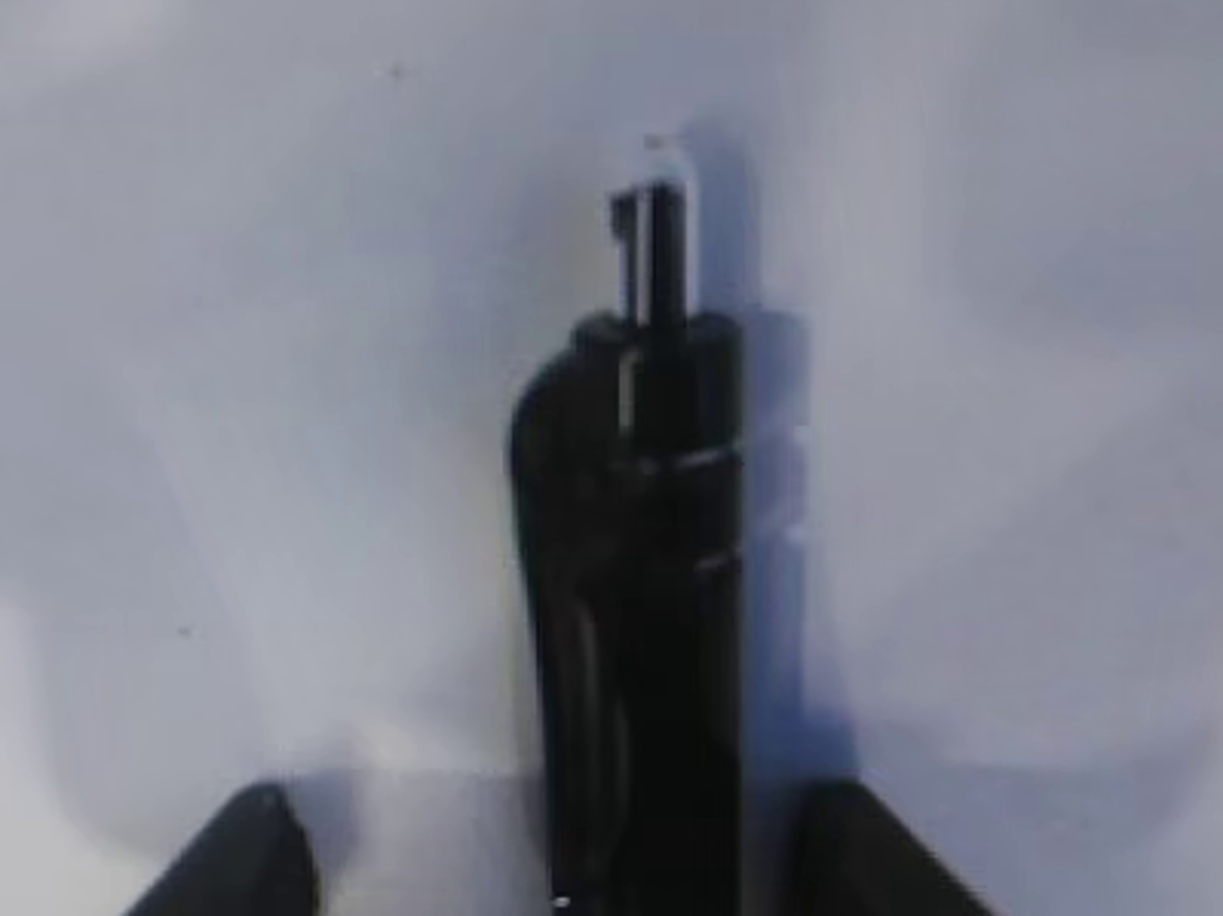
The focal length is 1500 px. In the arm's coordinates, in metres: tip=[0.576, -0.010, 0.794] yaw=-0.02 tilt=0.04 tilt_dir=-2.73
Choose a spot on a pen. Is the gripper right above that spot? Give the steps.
Pen: at (629, 421)
Where the gripper would land: (537, 830)
Gap right in the picture ≈ 0.006 m
Gap up in the picture ≈ 0.039 m
Picture right, in the arm's axes = (cos(yaw), sin(yaw)) = (cos(-0.02), sin(-0.02)) = (1.000, -0.020)
Picture up, in the arm's axes = (-sin(yaw), cos(yaw)) = (0.020, 1.000)
Move = gap right · picture right + gap up · picture up = 0.006 · (1.000, -0.020) + 0.039 · (0.020, 1.000) = (0.007, 0.039) m
Goal = tip + move = (0.576, -0.010) + (0.007, 0.039) = (0.583, 0.029) m
Distance to move = √(0.007² + 0.039²) = 0.040 m
Lined up (within 0.02 m)? 0.040 ≥ 0.02, so no
